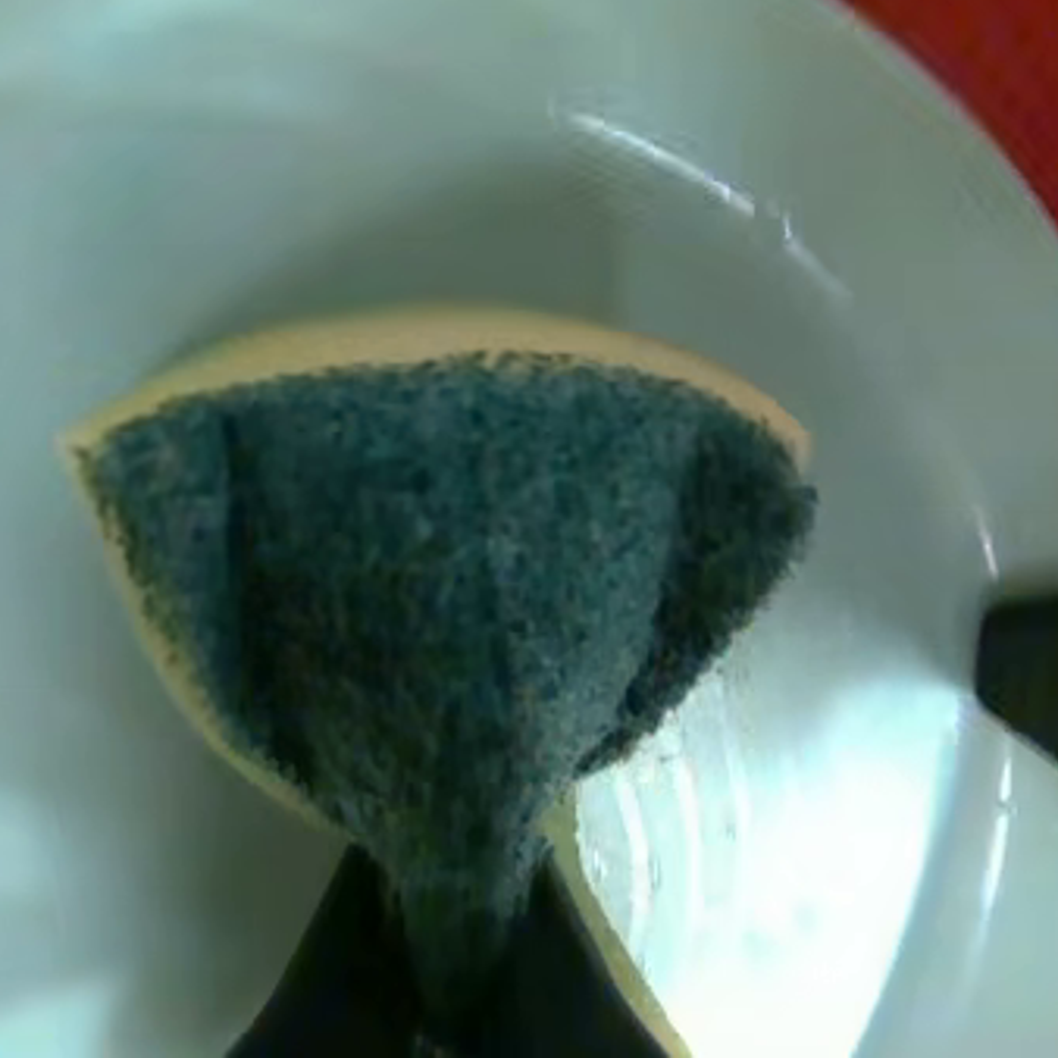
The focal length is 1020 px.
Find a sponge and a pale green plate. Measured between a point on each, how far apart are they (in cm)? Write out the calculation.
Sponge: at (439, 558), depth: about 7.5 cm
Pale green plate: at (79, 183), depth: about 8.5 cm
Offset across the image: about 4.3 cm
Depth offset = 8.5 - 7.5 = 1.0 cm
Straight-line distance = sqrt(offset across the image^2 + depth offset^2) = sqrt(4.3^2 + 1.0^2) = 4.4 cm
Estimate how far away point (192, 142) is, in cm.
8.8
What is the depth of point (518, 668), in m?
0.076
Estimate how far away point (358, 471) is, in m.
0.075
